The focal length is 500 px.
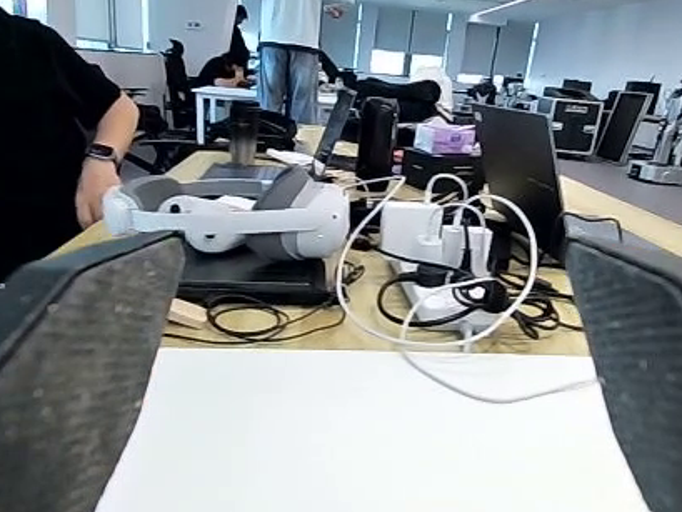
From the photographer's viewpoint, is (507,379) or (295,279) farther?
(295,279)

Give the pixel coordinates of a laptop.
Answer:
(521, 162)

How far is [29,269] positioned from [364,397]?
373mm

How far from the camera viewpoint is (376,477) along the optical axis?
0.34 metres

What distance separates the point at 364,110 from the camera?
1189 millimetres

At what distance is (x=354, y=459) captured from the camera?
1.167 feet

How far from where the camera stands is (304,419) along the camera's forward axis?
39.0cm

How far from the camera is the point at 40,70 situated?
0.90 m

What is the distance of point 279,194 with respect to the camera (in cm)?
59.7

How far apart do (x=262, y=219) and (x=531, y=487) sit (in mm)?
380

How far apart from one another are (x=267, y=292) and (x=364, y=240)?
0.24m

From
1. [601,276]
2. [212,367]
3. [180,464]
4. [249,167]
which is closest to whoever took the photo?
[601,276]

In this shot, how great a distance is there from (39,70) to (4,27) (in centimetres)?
8.2

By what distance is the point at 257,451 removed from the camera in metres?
0.36

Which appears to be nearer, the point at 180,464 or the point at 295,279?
the point at 180,464

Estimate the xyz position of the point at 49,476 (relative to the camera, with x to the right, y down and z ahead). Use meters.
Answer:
(-0.035, 0.026, 0.064)

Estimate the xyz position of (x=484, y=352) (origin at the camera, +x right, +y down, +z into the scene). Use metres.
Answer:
(0.150, 0.101, 0.523)

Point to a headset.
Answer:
(239, 212)

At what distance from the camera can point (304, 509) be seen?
31.3 cm
